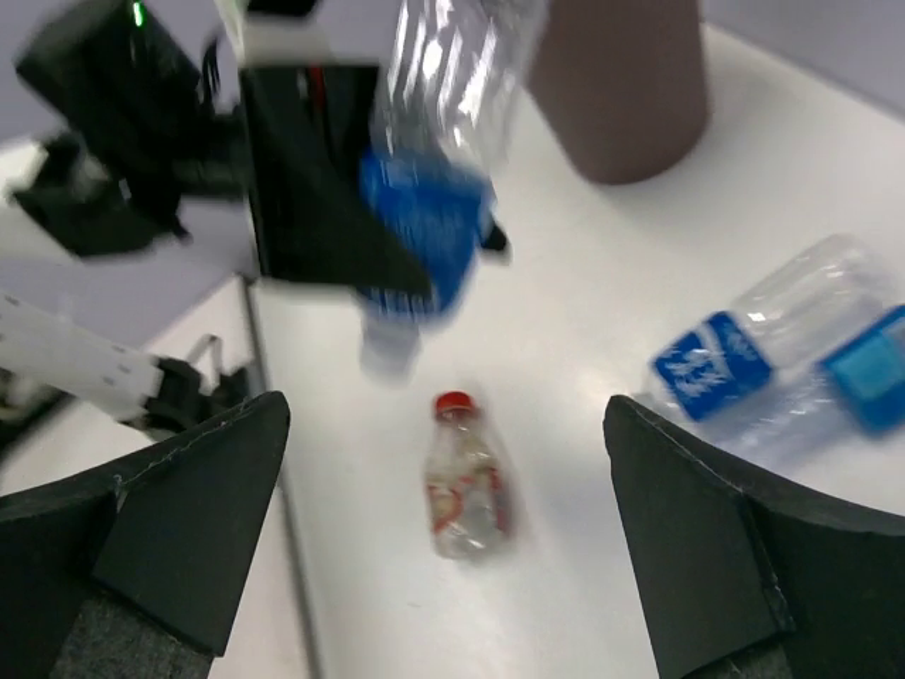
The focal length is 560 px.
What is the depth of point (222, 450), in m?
0.113
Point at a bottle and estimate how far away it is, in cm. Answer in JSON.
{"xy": [467, 502], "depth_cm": 45.9}
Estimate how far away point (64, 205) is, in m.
0.322
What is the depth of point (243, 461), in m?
0.123
